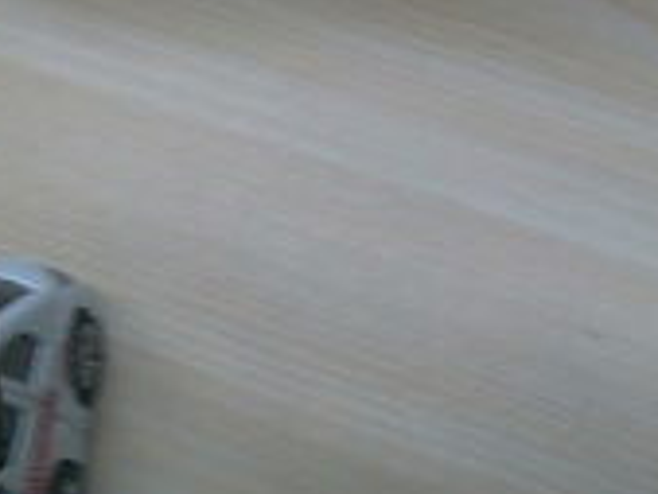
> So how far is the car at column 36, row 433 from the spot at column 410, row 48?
Best guess: 0.115 meters.
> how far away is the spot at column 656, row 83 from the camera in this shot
About 0.186 meters.
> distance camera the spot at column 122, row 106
I'd say 0.189 meters.
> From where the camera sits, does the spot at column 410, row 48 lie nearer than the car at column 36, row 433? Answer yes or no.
no
